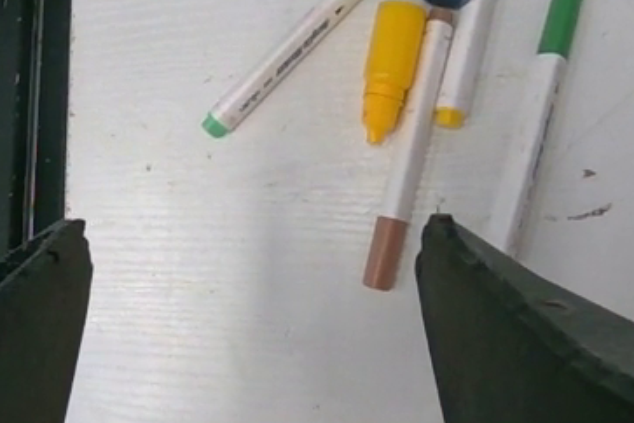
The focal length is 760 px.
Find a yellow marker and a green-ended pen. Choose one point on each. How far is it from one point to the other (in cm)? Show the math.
Yellow marker: at (399, 23), depth ≈ 31.6 cm
Green-ended pen: at (240, 102), depth ≈ 33.3 cm
Offset across the image ≈ 7.4 cm
Depth offset = 33.3 − 31.6 = 1.7 cm
Distance = √(offset across the image² + depth offset²) = √(7.4² + 1.7²) = 7.6 cm
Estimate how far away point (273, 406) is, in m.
0.324
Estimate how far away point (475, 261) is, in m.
0.115
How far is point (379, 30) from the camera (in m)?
0.319
